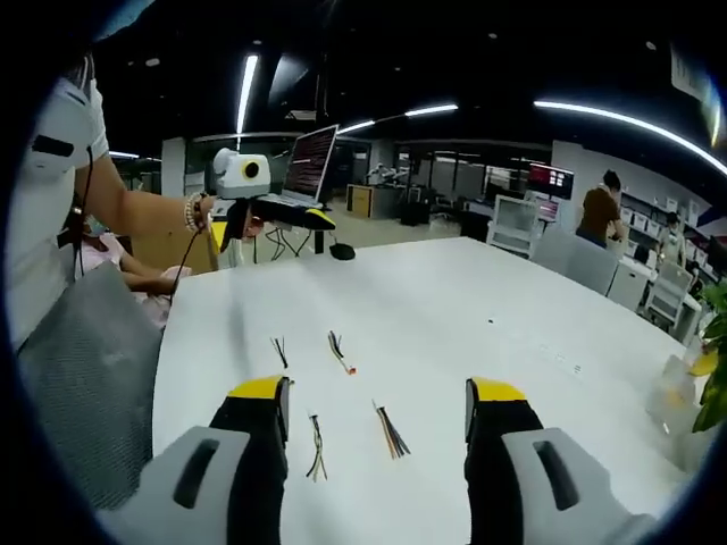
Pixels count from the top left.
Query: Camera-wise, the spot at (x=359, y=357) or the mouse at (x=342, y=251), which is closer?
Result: The spot at (x=359, y=357)
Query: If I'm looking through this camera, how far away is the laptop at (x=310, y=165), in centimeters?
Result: 69 centimeters
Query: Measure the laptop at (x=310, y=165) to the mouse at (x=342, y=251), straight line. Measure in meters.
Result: 0.30 meters
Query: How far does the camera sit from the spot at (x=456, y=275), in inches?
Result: 26 inches
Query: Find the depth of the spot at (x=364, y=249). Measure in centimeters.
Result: 81 centimeters
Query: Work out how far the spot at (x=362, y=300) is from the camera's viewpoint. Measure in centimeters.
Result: 49 centimeters
